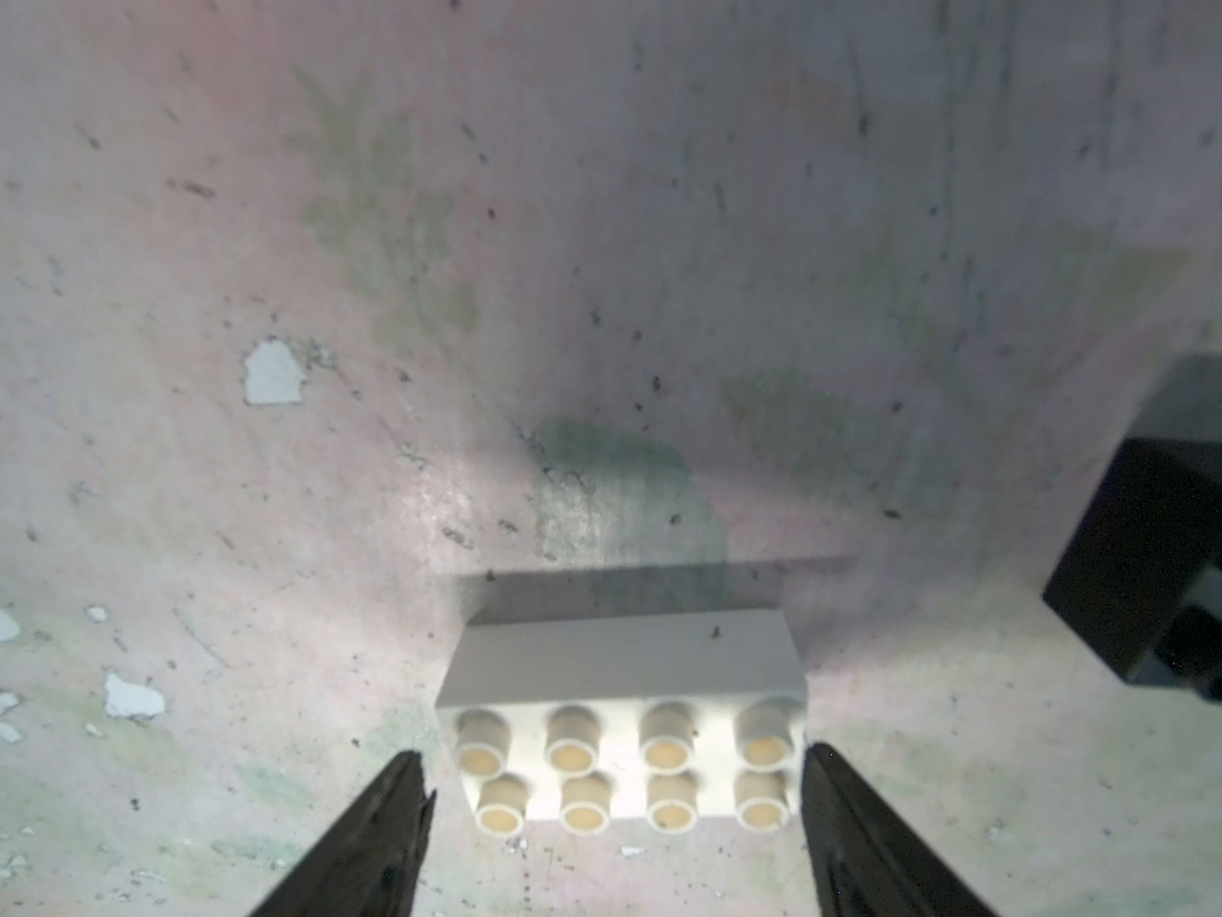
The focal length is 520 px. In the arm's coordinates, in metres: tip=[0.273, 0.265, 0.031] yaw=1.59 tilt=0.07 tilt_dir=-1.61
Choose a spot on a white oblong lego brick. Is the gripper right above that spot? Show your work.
White oblong lego brick: pixel (623, 715)
Spot straight below the gripper: (605, 767)
Offset right in the image ≈ 0.003 m
Offset up in the image ≈ 0.013 m
Image right, in the arm's axes = (cos(yaw), sin(yaw)) = (cos(1.59), sin(1.59)) = (-0.019, 1.000)
Image up, in the arm's axes = (-sin(yaw), cos(yaw)) = (-1.000, -0.019)
Move = offset right × image right + offset up × image up = 0.003 × (-0.019, 1.000) + 0.013 × (-1.000, -0.019) = (-0.013, 0.003) m
Goal = tip + move = (0.273, 0.265) + (-0.013, 0.003) = (0.260, 0.268) m
Length of the move = √((-0.013)² + 0.003²) = 0.013 m
Lined up (within 0.02 m)? 0.013 < 0.02, so yes
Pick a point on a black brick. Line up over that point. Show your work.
Black brick: pixel (1194, 539)
Spot straight below the gripper: (605, 767)
Offset right in the image ≈ 0.084 m
Offset up in the image ≈ 0.047 m
Image right, in the arm's axes = (cos(yaw), sin(yaw)) = (cos(1.59), sin(1.59)) = (-0.019, 1.000)
Image up, in the arm's axes = (-sin(yaw), cos(yaw)) = (-1.000, -0.019)
Move = offset right × image right + offset up × image up = 0.084 × (-0.019, 1.000) + 0.047 × (-1.000, -0.019) = (-0.049, 0.083) m
Goal = tip + move = (0.273, 0.265) + (-0.049, 0.083) = (0.224, 0.348) m
Length of the move = √((-0.049)² + 0.083²) = 0.096 m
Lined up before the move (within 0.02 m)? 0.096 ≥ 0.02, so no
